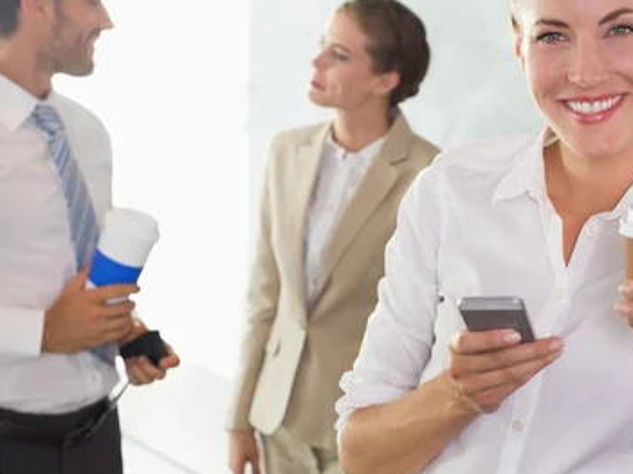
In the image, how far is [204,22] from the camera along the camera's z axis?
5521 millimetres

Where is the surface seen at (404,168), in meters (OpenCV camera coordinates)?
(0.21, -0.16, 3.19)

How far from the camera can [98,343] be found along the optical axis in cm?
261

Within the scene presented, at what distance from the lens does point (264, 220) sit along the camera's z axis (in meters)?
3.31

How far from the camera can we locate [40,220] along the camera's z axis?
272 centimetres

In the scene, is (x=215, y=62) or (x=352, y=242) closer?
(x=352, y=242)

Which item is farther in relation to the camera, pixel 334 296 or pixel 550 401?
pixel 334 296

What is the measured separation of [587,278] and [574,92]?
22 cm

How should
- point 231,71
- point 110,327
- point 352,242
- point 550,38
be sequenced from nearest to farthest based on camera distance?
point 550,38 < point 110,327 < point 352,242 < point 231,71

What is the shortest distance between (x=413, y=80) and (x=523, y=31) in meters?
1.83

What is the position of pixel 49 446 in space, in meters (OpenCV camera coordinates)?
(-0.53, 0.42, 2.72)

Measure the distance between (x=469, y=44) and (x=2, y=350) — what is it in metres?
1.85

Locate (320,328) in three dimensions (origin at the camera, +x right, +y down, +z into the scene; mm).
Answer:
(9, 216, 3155)

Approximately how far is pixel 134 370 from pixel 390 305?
1237 millimetres

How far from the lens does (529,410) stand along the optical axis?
1.58 meters

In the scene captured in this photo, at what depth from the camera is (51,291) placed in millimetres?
2740

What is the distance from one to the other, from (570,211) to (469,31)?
2.34 metres

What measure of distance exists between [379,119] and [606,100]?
1803 mm

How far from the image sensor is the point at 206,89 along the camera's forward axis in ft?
18.3

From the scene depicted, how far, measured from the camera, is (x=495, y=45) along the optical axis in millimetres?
3796

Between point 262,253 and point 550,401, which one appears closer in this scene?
point 550,401

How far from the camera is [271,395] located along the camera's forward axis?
321 centimetres

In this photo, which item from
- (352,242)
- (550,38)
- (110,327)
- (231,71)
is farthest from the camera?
(231,71)
